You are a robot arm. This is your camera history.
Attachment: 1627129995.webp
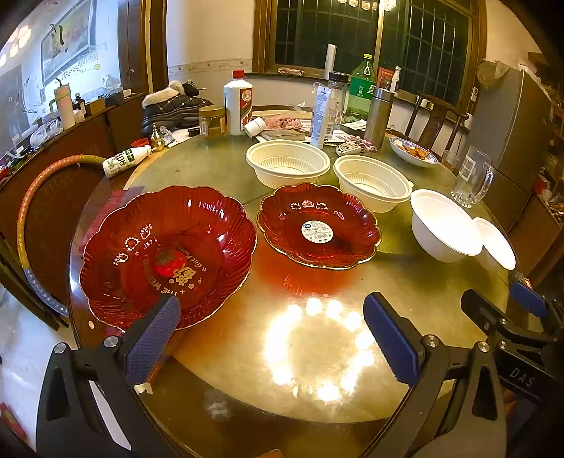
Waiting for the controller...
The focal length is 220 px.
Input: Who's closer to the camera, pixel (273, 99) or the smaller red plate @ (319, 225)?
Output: The smaller red plate @ (319, 225)
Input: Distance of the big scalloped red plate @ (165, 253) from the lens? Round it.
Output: ~25 cm
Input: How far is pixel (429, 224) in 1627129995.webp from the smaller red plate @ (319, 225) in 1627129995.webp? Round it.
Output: ~21 cm
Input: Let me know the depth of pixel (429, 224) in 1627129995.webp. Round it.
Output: ~31 cm
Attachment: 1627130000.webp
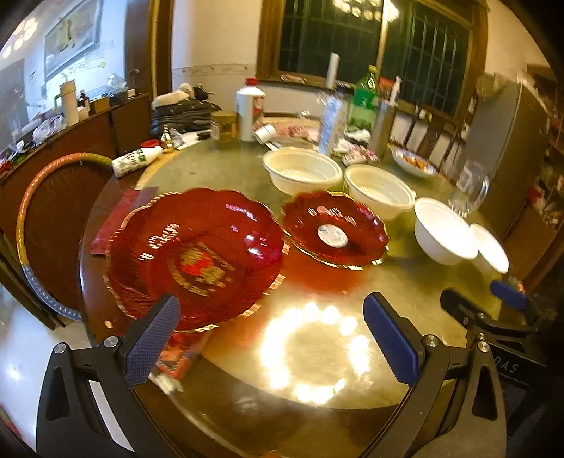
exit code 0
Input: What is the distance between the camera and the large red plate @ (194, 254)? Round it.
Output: ~26 cm
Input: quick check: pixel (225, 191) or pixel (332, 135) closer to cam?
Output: Pixel (225, 191)
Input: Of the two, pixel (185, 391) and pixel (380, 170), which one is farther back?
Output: Pixel (380, 170)
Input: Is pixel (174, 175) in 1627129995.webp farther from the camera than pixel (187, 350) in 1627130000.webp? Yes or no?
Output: Yes
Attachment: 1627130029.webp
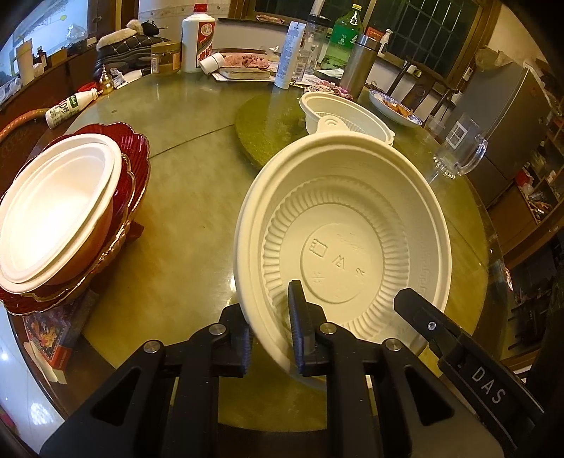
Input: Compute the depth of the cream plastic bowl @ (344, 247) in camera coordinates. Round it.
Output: ~14 cm
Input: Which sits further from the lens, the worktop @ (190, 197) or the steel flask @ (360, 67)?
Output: The steel flask
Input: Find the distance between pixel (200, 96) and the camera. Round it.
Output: ~35 cm
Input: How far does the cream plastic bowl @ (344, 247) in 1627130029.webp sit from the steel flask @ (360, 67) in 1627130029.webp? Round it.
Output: ~54 cm
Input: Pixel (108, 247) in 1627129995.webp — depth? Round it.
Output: ~21 cm
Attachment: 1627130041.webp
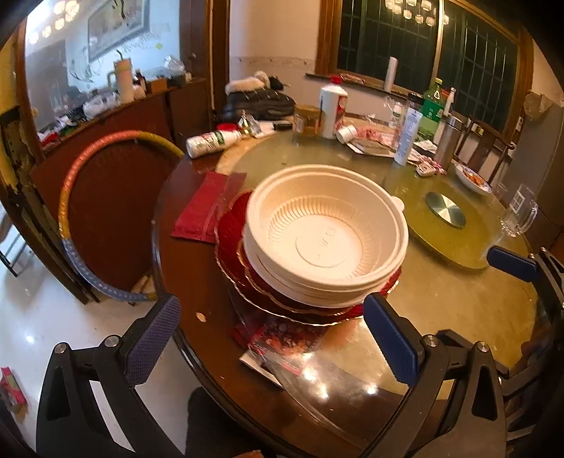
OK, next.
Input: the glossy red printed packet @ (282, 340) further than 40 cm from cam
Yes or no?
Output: No
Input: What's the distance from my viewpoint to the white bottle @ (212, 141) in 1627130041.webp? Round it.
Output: ~49 cm
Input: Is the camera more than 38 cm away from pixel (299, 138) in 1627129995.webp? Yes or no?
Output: Yes
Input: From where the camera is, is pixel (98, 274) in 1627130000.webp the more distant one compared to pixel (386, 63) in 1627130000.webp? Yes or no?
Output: No
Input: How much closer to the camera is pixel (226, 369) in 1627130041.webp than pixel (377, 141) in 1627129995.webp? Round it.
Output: 38 cm
